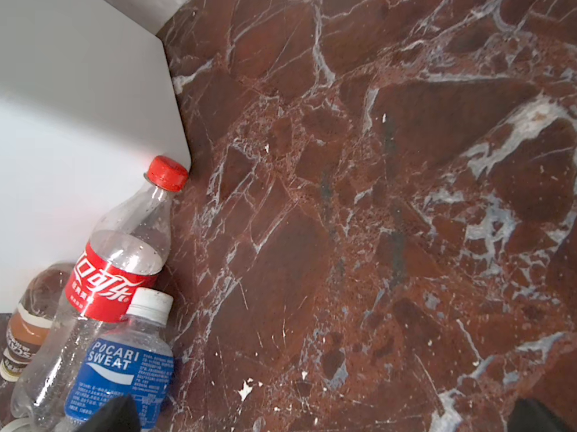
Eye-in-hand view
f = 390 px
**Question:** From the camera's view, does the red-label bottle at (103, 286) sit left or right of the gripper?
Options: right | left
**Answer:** left

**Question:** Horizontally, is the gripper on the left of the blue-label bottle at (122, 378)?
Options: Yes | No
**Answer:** No

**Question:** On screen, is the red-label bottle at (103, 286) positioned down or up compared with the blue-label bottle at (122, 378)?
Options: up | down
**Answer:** up

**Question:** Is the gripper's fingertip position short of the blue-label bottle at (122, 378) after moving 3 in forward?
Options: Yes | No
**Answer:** Yes

